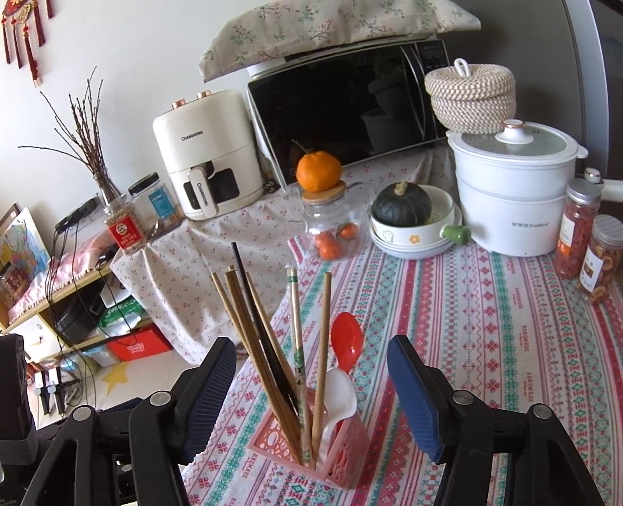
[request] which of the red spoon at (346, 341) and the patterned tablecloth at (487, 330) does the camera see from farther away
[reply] the patterned tablecloth
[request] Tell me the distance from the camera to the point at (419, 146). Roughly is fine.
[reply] 644 mm
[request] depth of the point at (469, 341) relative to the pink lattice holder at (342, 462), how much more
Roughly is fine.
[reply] 119 mm
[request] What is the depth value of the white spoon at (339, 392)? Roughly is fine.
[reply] 203 mm
